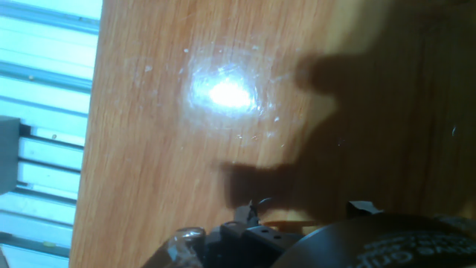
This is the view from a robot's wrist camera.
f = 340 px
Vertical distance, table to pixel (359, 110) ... 0 mm.
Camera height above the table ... 253 mm.
